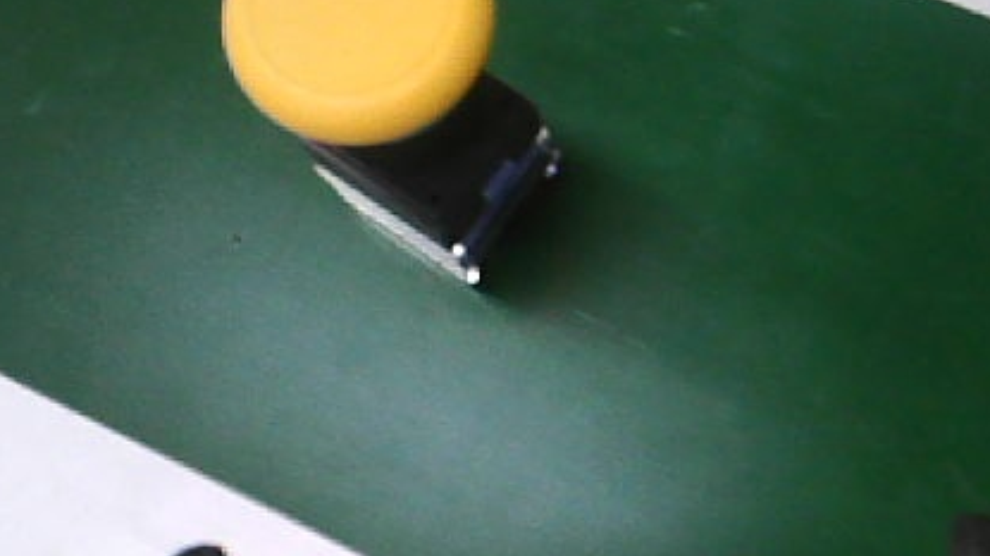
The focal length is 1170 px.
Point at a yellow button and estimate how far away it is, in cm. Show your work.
Position in the image: (359, 1)
Edges: (223, 15), (492, 15)
Size in the image = 492 - 223 = 269 px
Physical size ≈ 3.6 cm
Depth = focal length · physical size / size in the image = 1170 · 3.6 / 269 = 15.7 cm
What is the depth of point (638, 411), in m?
0.220
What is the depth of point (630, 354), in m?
0.223
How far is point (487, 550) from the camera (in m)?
0.216
